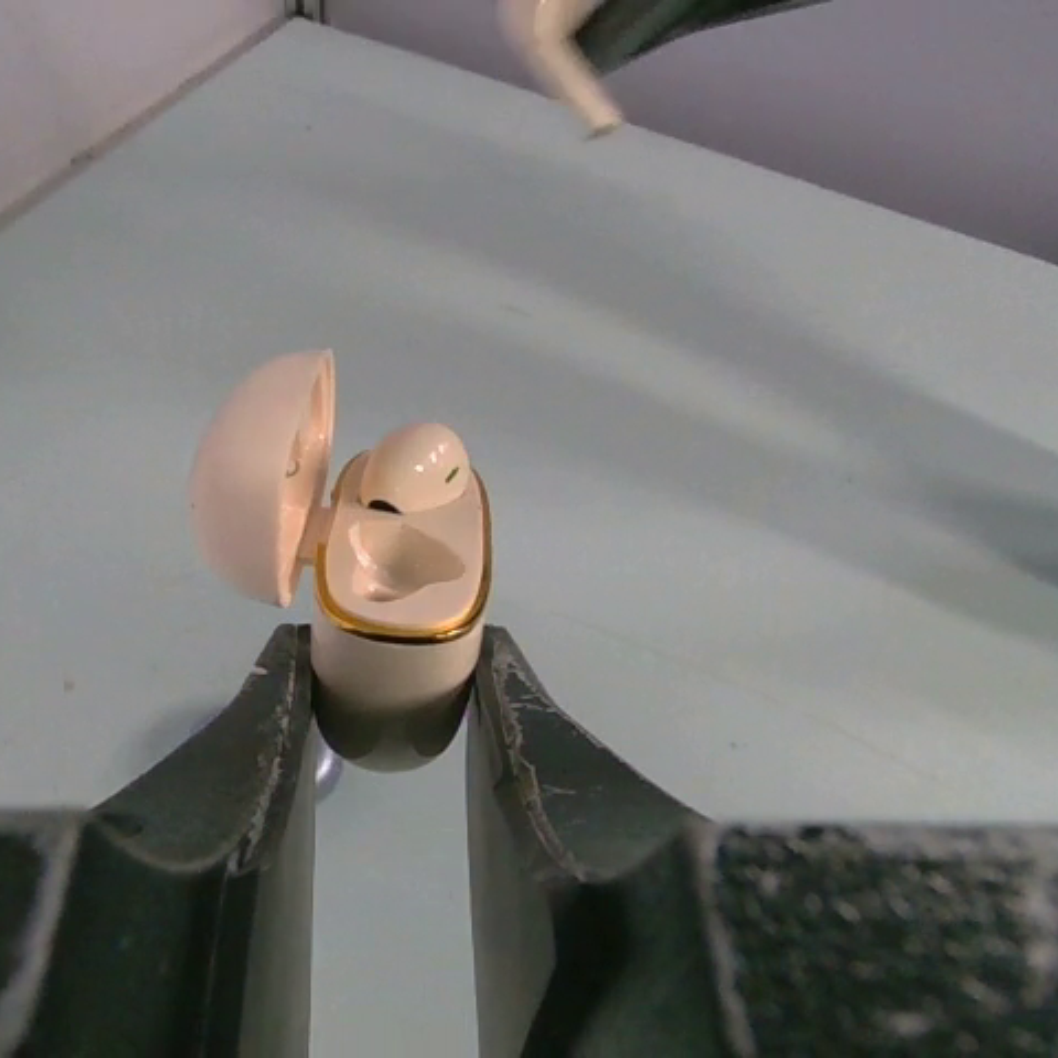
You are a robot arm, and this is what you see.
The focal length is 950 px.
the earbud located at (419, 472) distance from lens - 13 cm
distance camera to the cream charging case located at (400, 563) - 13 cm
